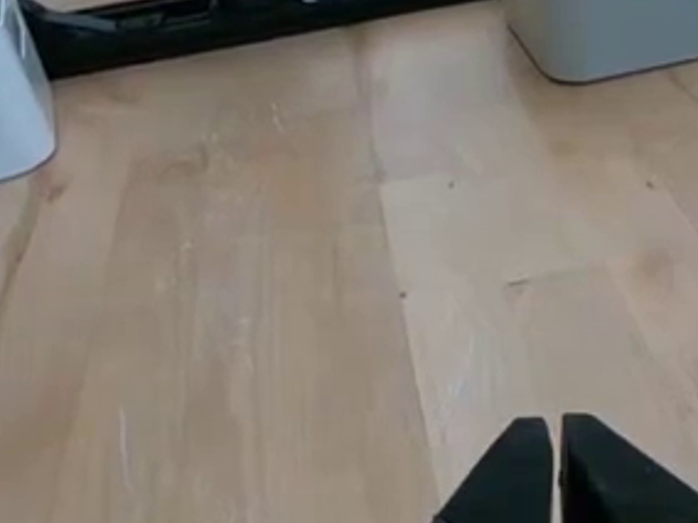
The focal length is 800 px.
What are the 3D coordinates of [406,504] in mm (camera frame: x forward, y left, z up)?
(274, -21, -85)

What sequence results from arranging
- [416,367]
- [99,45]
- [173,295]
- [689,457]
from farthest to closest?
[99,45], [173,295], [416,367], [689,457]

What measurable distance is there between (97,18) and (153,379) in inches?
14.58

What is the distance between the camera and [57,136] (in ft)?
1.774

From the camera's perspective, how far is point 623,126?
0.428m

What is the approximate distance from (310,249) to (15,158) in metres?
0.212

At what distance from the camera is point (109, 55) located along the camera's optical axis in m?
0.600

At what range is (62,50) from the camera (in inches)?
23.44

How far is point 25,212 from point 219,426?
0.715ft

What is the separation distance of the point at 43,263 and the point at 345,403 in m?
0.200

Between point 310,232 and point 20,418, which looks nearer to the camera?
point 20,418

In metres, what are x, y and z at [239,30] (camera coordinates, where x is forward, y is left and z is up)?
(0.596, 0.075, 0.164)

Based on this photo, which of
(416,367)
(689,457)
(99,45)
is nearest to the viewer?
(689,457)

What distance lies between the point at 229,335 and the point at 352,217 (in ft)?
0.300

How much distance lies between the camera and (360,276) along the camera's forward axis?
37.5 centimetres

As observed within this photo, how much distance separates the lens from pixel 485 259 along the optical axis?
36.6cm

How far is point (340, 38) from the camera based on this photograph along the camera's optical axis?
58.1cm

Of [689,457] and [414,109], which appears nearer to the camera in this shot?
[689,457]

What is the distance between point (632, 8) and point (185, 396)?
1.034 feet

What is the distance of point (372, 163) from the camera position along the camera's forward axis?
1.464 feet

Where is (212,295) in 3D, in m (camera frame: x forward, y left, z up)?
(0.386, 0.062, -0.017)

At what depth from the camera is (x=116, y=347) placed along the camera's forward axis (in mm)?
370

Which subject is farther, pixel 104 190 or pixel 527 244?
pixel 104 190
